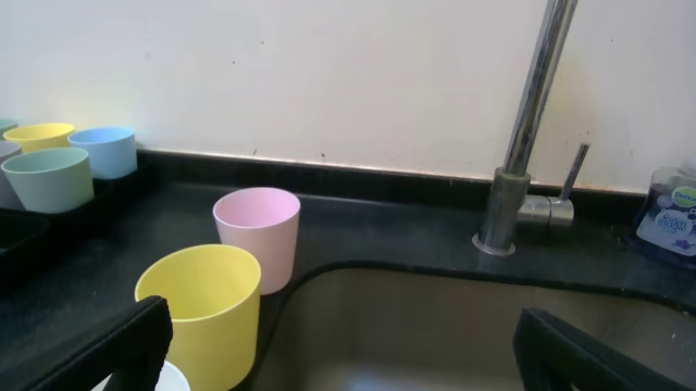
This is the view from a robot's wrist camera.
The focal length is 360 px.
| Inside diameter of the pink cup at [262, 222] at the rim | 6.8 cm |
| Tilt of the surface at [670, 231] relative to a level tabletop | 90 degrees |
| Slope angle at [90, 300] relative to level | 0 degrees |
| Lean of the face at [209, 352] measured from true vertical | 1 degree |
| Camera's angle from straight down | 62 degrees |
